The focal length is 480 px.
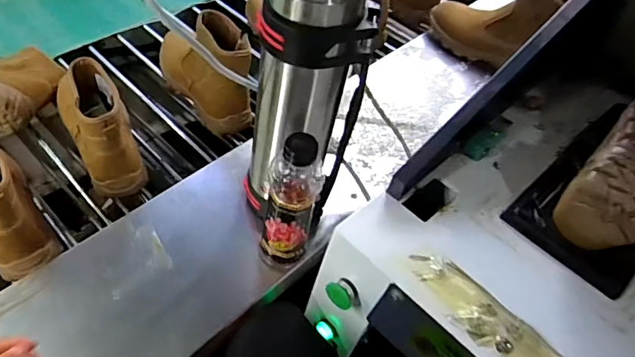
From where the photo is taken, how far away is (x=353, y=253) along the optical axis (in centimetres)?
58.0

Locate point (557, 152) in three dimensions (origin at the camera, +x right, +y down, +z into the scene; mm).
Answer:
(338, -36, 738)

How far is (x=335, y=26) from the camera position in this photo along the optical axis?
0.520 m

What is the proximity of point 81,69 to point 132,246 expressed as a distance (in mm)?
277

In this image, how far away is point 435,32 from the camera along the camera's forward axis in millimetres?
1159

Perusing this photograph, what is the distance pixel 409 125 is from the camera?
964 millimetres

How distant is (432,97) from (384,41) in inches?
8.13

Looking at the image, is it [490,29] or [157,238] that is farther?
[490,29]

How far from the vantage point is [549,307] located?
59.7 cm

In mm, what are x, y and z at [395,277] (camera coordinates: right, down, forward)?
(85, 113, 555)

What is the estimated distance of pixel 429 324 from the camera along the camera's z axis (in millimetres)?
548

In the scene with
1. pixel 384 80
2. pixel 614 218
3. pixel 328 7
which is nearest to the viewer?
pixel 328 7

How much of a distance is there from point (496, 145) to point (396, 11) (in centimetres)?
68.9

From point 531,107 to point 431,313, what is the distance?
422mm

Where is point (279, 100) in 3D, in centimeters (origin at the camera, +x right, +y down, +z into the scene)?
(-5.0, -9.7, 59.9)

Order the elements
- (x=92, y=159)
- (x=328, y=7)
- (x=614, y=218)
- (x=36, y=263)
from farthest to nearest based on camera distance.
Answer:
(x=92, y=159)
(x=36, y=263)
(x=614, y=218)
(x=328, y=7)

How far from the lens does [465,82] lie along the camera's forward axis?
108.7cm

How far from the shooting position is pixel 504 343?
53.0cm

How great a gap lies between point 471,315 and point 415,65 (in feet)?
2.248

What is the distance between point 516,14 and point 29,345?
1057 mm

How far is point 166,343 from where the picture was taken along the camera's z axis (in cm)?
60.1

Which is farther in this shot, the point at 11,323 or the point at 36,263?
the point at 36,263

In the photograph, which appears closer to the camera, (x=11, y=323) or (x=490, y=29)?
(x=11, y=323)
